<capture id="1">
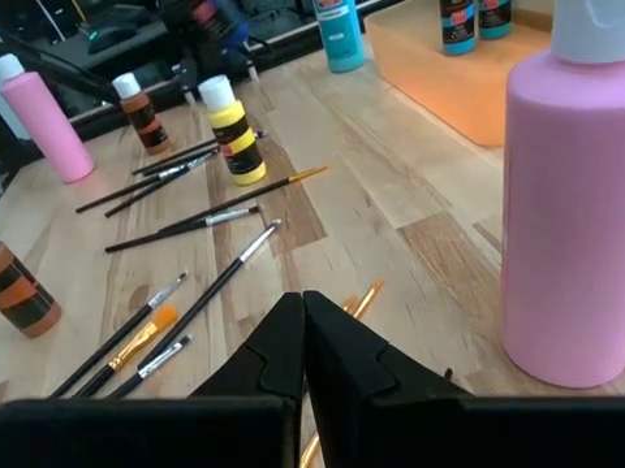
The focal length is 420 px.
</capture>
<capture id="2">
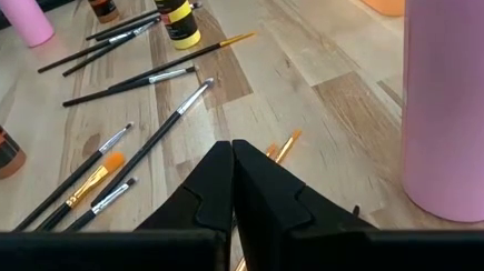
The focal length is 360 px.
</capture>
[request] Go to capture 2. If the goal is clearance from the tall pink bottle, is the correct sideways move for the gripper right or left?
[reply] left
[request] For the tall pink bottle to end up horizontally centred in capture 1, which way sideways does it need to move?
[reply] left
